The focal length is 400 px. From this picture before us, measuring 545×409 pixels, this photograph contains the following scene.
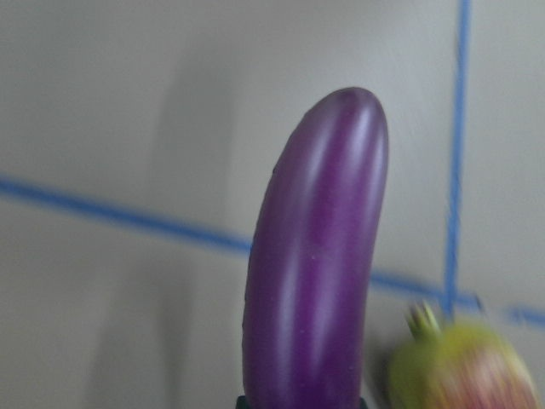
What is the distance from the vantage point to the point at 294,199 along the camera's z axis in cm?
12.1

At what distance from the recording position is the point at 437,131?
12.85 inches

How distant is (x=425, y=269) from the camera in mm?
294

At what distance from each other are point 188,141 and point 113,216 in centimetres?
7.2

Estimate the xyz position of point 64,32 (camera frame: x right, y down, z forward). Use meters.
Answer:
(-0.147, -0.122, 0.277)

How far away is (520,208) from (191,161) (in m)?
0.268

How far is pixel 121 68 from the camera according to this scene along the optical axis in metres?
0.279

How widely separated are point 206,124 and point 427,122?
18.0 centimetres

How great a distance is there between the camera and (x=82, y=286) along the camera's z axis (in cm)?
23.9

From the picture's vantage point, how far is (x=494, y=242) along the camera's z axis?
1.026 feet

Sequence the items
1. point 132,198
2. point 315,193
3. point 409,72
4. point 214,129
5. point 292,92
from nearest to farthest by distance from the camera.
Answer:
point 315,193, point 132,198, point 214,129, point 292,92, point 409,72

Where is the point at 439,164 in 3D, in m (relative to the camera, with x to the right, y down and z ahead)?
(0.134, -0.035, 0.319)

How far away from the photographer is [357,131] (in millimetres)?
127

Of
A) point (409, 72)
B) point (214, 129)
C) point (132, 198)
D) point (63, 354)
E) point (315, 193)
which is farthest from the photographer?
point (409, 72)

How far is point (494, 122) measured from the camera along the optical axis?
0.342 metres

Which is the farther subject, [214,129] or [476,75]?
[476,75]

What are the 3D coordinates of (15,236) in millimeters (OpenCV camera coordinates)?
(-155, 18, 239)

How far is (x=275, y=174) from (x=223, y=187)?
14.8cm

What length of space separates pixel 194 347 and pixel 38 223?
12.3 cm

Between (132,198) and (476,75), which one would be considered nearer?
(132,198)

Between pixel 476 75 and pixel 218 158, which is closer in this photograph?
pixel 218 158

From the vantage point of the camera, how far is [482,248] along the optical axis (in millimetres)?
309

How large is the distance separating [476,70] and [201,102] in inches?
9.68
